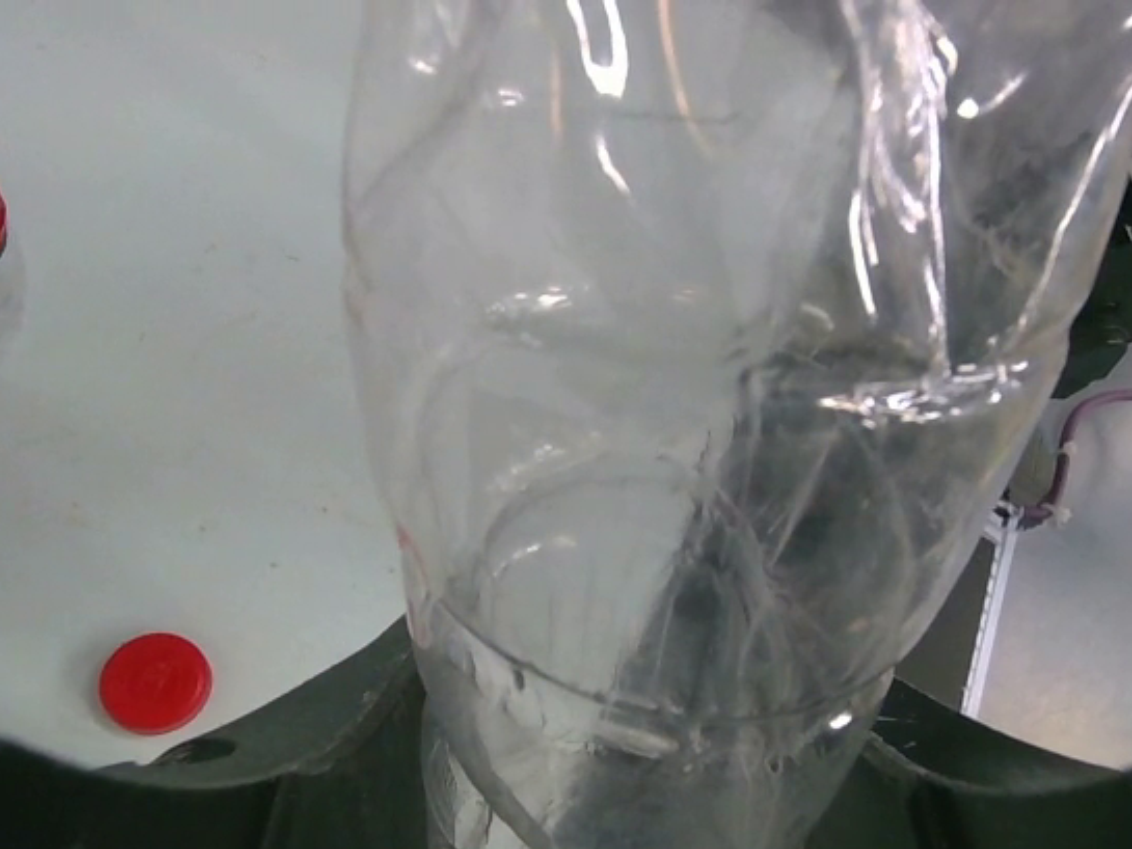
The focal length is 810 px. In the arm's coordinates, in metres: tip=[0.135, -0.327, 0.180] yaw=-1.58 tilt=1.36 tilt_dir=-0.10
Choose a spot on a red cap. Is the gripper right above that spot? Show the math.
Red cap: pixel (158, 675)
Spot straight below the gripper: (444, 748)
Offset right in the picture ≈ -0.095 m
Offset up in the picture ≈ 0.016 m
Picture right, in the arm's axes = (cos(yaw), sin(yaw)) = (cos(-1.58), sin(-1.58)) = (-0.009, -1.000)
Picture up, in the arm's axes = (-sin(yaw), cos(yaw)) = (1.000, -0.009)
Move = offset right × picture right + offset up × picture up = -0.095 × (-0.009, -1.000) + 0.016 × (1.000, -0.009) = (0.017, 0.095) m
Target = tip + move = (0.135, -0.327) + (0.017, 0.095) = (0.152, -0.232) m
Distance to move = √(0.017² + 0.095²) = 0.097 m
Lined up (within 0.02 m)? 0.097 ≥ 0.02, so no
